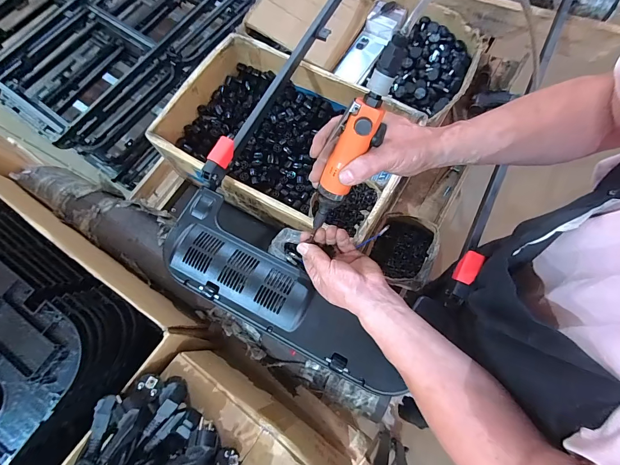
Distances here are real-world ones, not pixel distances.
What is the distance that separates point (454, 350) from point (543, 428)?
11.4 centimetres

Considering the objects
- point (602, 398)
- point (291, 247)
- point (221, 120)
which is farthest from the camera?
point (221, 120)

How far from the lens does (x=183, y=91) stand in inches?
29.71

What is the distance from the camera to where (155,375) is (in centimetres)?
48.0

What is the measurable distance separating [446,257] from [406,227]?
88.3cm

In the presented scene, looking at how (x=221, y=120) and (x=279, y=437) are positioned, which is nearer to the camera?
(x=279, y=437)

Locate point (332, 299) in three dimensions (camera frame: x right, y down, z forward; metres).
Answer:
(0.033, 0.096, 0.477)

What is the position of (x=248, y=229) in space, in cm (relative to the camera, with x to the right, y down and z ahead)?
(-16.6, -0.8, 89.5)

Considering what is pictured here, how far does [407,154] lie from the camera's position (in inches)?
15.22

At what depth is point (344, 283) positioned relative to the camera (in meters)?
0.45

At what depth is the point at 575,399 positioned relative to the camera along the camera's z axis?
259 mm

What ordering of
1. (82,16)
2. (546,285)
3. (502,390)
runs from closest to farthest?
(546,285) < (502,390) < (82,16)

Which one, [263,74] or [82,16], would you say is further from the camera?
[82,16]

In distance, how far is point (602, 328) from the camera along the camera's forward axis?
0.26 meters

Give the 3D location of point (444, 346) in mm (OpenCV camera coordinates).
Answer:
(169, 143, 415)

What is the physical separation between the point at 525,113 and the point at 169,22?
83.69 inches

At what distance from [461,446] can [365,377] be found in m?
0.17

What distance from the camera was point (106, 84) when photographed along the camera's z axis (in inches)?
72.77

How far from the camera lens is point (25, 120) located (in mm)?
1375

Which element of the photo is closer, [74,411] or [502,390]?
[502,390]

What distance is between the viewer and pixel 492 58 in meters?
1.02

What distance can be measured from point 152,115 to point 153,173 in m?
0.99

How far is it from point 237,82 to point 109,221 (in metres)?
0.48
